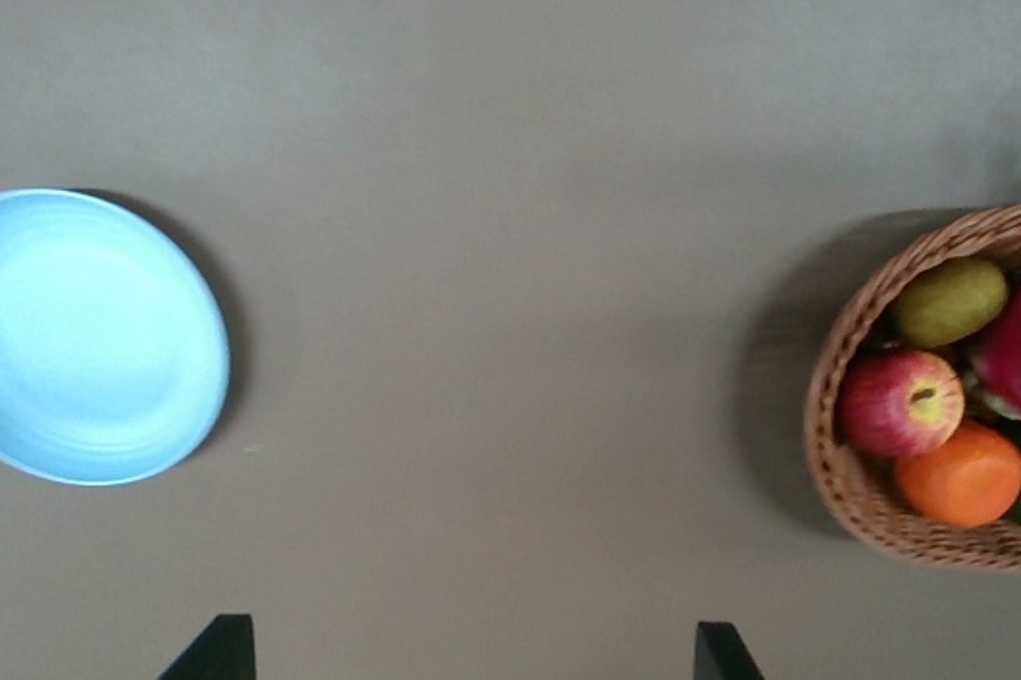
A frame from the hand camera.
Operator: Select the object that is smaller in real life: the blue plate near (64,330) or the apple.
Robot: the apple
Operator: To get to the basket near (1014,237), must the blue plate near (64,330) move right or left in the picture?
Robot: right
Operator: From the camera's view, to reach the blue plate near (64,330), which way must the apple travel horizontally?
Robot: left
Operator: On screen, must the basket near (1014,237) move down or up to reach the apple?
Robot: down
